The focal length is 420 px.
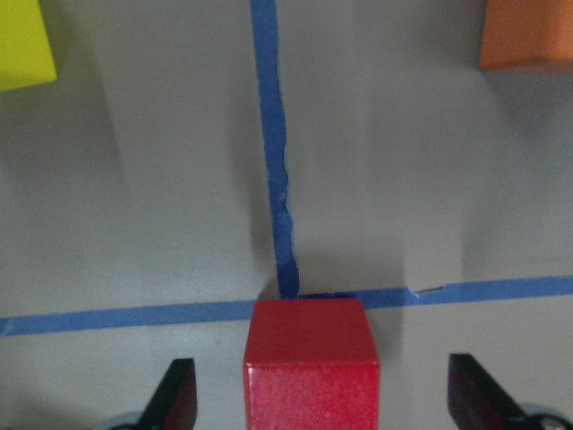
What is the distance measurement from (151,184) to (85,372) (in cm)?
10.4

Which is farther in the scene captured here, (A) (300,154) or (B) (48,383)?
(B) (48,383)

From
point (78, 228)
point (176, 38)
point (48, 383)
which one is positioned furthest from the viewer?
point (48, 383)

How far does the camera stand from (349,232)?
184mm

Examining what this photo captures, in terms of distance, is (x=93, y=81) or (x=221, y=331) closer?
(x=93, y=81)

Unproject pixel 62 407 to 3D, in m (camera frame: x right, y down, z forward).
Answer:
(-0.117, 0.099, 0.213)

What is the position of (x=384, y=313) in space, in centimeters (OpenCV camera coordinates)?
(4.5, 4.6, 19.4)

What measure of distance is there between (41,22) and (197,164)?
0.079 meters

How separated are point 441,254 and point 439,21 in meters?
0.096

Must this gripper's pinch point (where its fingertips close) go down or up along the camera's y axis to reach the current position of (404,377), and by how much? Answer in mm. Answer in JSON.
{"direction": "down", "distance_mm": 21}

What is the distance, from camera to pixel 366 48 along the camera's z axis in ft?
0.540

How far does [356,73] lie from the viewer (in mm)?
167

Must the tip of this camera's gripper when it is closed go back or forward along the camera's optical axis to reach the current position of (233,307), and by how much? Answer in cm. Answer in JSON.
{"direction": "forward", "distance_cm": 3.5}

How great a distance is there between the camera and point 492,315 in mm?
192

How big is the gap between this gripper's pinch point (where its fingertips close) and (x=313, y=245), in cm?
5.1

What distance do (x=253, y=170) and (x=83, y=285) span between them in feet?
0.321

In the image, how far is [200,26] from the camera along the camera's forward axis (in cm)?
16.4

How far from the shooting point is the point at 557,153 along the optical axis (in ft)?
0.565

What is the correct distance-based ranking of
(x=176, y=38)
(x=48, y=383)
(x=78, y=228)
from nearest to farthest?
1. (x=176, y=38)
2. (x=78, y=228)
3. (x=48, y=383)

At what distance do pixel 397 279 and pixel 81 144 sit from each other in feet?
0.496

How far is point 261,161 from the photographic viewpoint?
17.7 cm

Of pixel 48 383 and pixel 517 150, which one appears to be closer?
pixel 517 150

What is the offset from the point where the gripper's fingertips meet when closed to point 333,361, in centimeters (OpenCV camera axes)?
(0.4, -0.6, -1.3)

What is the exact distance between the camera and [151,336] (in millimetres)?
201

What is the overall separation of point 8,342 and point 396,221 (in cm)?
19.6

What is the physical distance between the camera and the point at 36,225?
18.8cm

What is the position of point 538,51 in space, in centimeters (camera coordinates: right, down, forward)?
(7.3, -4.8, 12.1)
